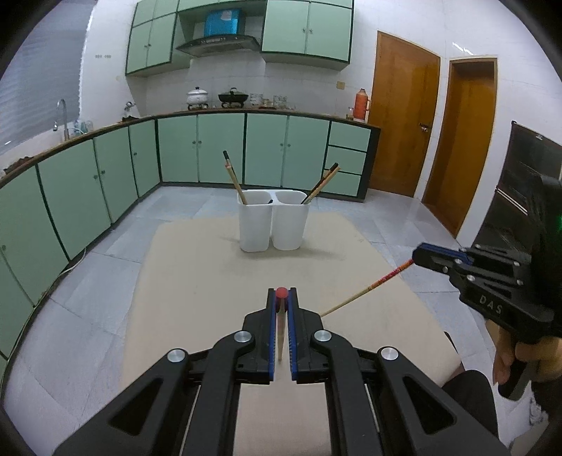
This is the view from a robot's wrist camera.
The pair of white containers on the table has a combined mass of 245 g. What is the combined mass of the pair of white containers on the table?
245 g
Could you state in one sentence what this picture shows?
The picture shows black robotic grippers and thin sticks over a light-coloured table in a kitchen with green cabinets.
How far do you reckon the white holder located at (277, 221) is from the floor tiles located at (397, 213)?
197 cm
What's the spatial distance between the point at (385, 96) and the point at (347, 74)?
49 cm
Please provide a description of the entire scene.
The photo shows a kitchen with pale green cabinets, a dark countertop, white walls and a grey tiled floor. In the middle is a light-coloured table with two white containers holding sticks, and black robotic grippers reach in from the bottom and the right, with a thin stick near each. Brown wooden doors stand at the back right, and a person's hand is partly visible at the right edge.
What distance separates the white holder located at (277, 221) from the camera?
45 cm
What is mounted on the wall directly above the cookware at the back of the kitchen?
It appears to be a range hood.
